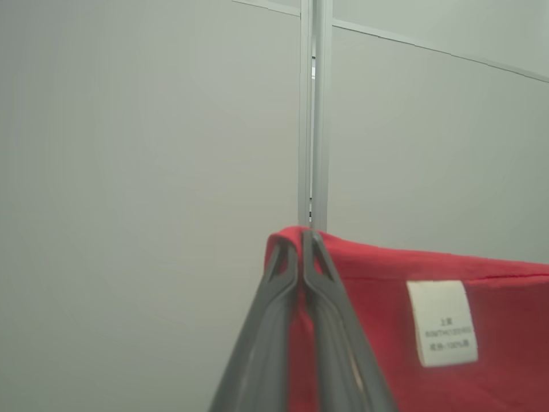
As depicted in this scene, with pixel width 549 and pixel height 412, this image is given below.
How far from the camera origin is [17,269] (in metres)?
0.48

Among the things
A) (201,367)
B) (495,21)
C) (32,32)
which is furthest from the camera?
(495,21)

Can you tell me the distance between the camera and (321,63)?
0.61 meters

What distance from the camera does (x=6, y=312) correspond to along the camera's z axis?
47.6 centimetres

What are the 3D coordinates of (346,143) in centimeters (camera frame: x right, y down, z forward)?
(16.6, -14.4, 64.3)

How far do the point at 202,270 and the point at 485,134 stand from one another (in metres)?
0.81

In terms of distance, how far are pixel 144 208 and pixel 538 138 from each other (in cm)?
107.9

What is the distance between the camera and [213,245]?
568 mm

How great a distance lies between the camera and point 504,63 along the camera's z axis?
0.72 metres

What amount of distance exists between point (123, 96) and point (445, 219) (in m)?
0.78

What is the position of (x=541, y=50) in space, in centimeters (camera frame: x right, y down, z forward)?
(80.3, -47.1, 73.6)

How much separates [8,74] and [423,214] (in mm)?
866

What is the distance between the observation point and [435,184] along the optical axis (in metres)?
0.71

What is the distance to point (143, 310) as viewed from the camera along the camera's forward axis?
539 millimetres

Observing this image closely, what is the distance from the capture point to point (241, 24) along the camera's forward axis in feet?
1.79

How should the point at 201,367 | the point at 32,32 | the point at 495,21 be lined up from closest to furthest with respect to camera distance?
1. the point at 32,32
2. the point at 201,367
3. the point at 495,21

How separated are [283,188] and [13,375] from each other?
0.56m

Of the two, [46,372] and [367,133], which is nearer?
[46,372]

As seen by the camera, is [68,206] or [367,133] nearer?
[68,206]

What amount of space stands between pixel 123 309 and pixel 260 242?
27.1 cm

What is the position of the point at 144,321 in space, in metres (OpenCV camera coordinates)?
(-0.236, 0.210, 0.541)

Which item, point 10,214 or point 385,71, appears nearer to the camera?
point 10,214

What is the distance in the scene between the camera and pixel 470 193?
0.73m
